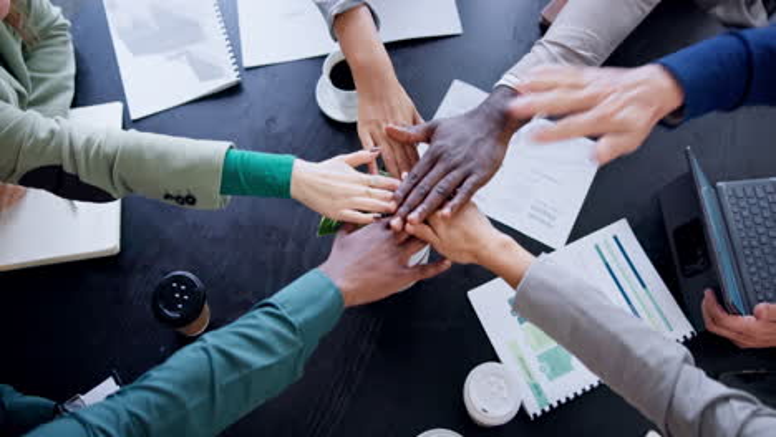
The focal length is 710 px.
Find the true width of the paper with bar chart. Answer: 9.1 in
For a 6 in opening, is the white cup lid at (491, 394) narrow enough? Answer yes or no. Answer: yes
